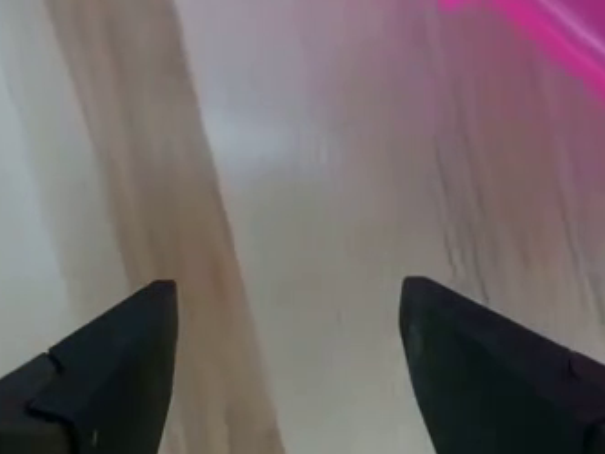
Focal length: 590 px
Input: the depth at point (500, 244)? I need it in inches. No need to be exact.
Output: 5 in
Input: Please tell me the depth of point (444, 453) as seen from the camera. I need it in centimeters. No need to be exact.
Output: 9 cm
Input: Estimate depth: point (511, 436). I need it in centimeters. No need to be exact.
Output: 7 cm
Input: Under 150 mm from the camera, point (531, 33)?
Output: yes
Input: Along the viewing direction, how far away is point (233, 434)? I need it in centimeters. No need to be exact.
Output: 14 cm
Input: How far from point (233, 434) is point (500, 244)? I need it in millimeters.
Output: 74 mm
